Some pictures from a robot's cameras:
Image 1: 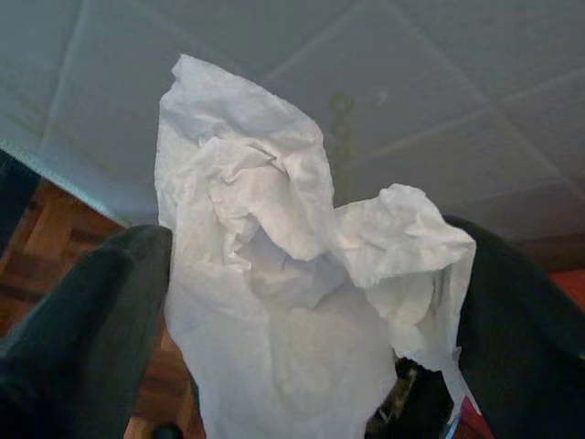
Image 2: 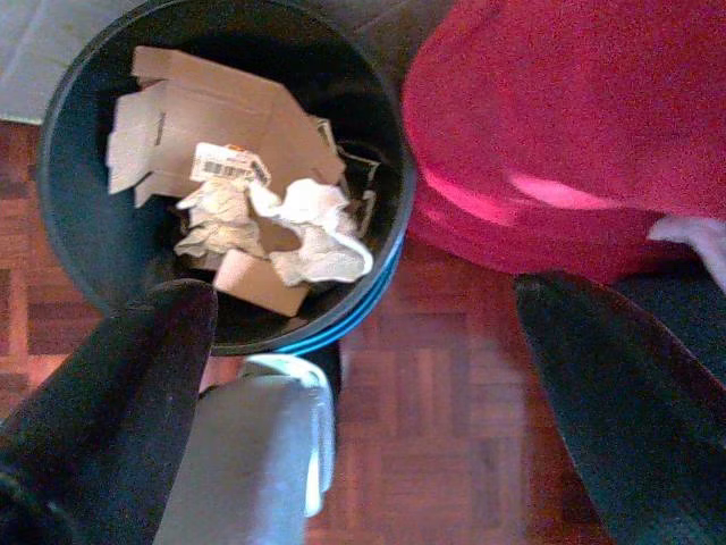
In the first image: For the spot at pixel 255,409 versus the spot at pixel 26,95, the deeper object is the spot at pixel 26,95.
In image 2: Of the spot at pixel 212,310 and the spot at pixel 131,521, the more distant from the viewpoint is the spot at pixel 212,310.
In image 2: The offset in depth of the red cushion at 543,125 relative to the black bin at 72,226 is -16 cm.
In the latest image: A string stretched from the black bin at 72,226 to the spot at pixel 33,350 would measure 39 cm.
